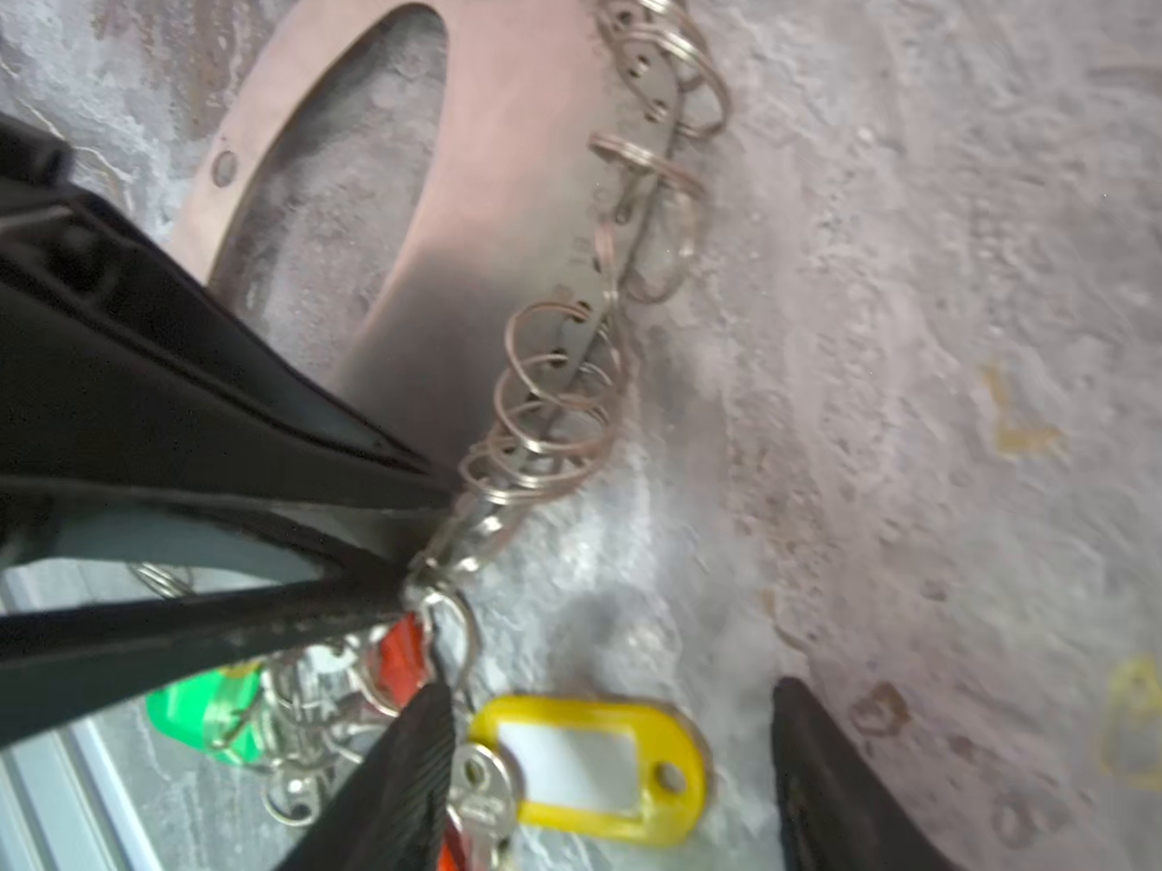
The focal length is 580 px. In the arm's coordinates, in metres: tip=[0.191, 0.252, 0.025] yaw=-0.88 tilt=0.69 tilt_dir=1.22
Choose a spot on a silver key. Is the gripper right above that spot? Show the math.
Silver key: pixel (488, 783)
Going straight down, the gripper lands at: (631, 679)
Offset right in the picture ≈ -0.031 m
Offset up in the picture ≈ -0.023 m
Picture right, in the arm's axes = (cos(yaw), sin(yaw)) = (cos(-0.88), sin(-0.88)) = (0.637, -0.771)
Picture up, in the arm's axes = (-sin(yaw), cos(yaw)) = (0.771, 0.637)
Move = offset right × picture right + offset up × picture up = -0.031 × (0.637, -0.771) + (-0.023) × (0.771, 0.637) = (-0.037, 0.009) m
Target = tip + move = (0.191, 0.252) + (-0.037, 0.009) = (0.154, 0.261) m
Length of the move = √((-0.037)² + 0.009²) = 0.038 m
Lined up (within 0.02 m)? 0.038 ≥ 0.02, so no
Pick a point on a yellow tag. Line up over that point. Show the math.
Yellow tag: pixel (591, 762)
Going straight down, the gripper lands at: (631, 679)
Offset right in the picture ≈ -0.008 m
Offset up in the picture ≈ -0.014 m
Picture right, in the arm's axes = (cos(yaw), sin(yaw)) = (cos(-0.88), sin(-0.88)) = (0.637, -0.771)
Picture up, in the arm's axes = (-sin(yaw), cos(yaw)) = (0.771, 0.637)
Move = offset right × picture right + offset up × picture up = -0.008 × (0.637, -0.771) + (-0.014) × (0.771, 0.637) = (-0.016, -0.003) m
Target = tip + move = (0.191, 0.252) + (-0.016, -0.003) = (0.175, 0.249) m
Length of the move = √((-0.016)² + (-0.003)²) = 0.016 m
Lined up to begin with (within 0.02 m)? 0.016 < 0.02, so yes
